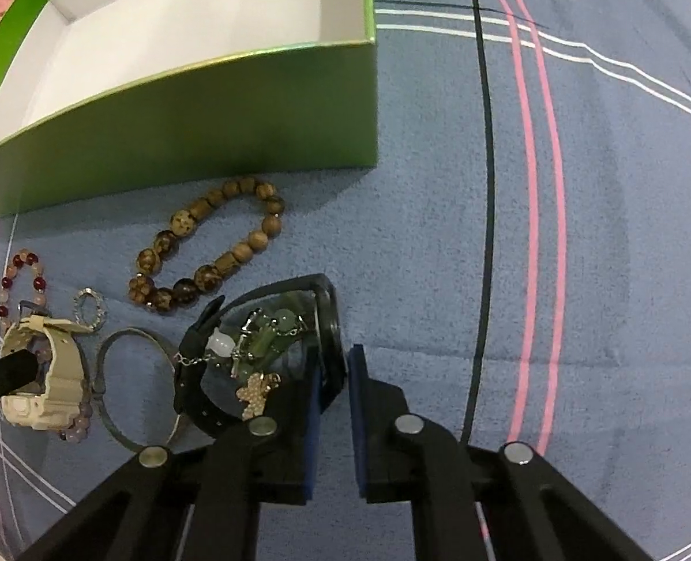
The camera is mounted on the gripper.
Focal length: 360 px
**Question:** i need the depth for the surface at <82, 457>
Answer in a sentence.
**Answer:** The camera depth at the surface at <82, 457> is 140 mm.

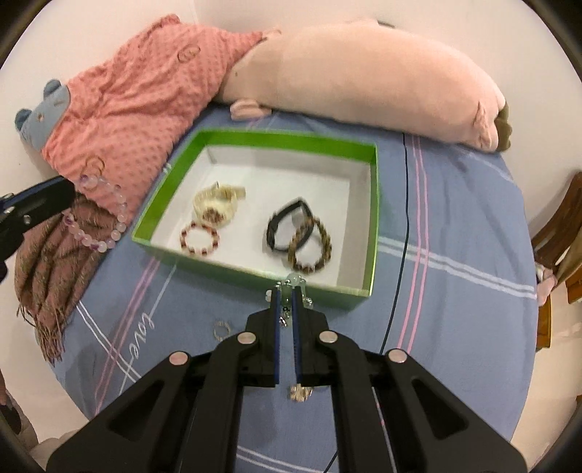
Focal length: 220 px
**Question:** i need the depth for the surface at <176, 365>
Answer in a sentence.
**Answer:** The camera depth at the surface at <176, 365> is 59 mm.

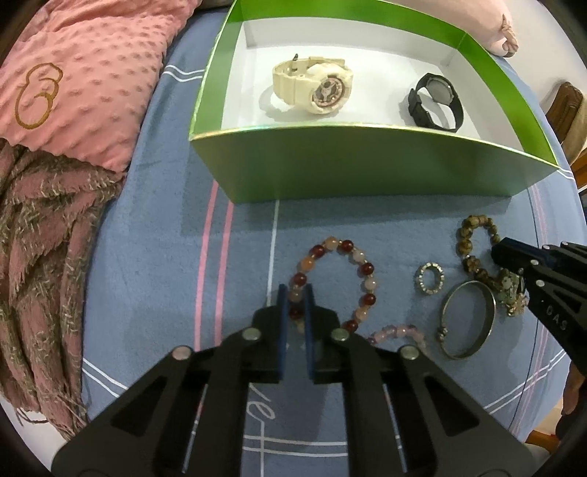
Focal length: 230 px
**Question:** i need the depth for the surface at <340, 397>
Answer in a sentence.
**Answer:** The camera depth at the surface at <340, 397> is 117 mm.

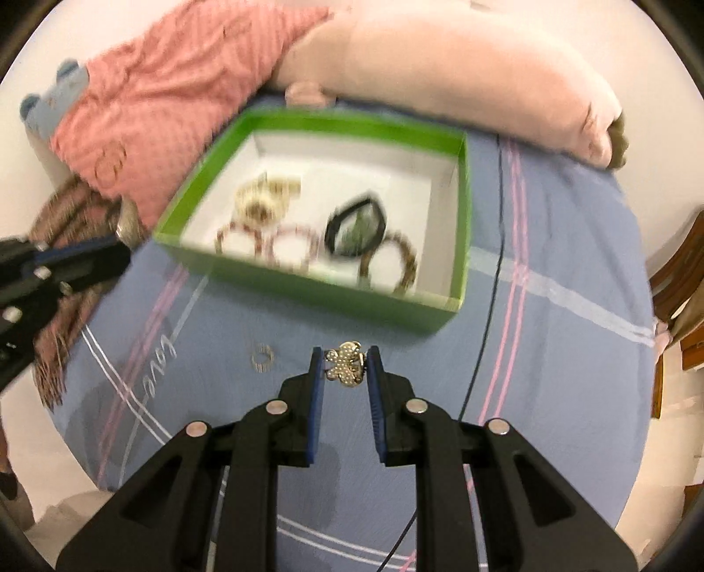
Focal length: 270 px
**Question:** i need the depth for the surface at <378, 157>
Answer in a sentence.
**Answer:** The camera depth at the surface at <378, 157> is 307 mm.

